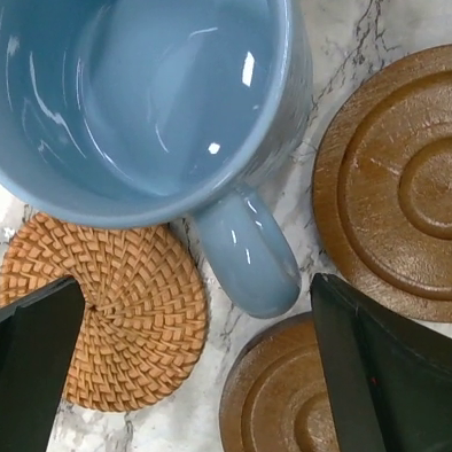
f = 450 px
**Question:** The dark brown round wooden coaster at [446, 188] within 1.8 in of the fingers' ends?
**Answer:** No.

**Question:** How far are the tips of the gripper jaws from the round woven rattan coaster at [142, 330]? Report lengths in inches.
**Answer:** 3.0 in.

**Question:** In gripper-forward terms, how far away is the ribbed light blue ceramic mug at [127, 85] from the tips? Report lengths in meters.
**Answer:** 0.085 m.

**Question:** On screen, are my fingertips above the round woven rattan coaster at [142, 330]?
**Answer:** Yes.

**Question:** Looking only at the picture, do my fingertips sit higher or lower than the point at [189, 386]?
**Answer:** Higher.

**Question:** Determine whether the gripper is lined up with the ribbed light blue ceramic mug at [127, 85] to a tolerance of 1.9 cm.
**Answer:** No.

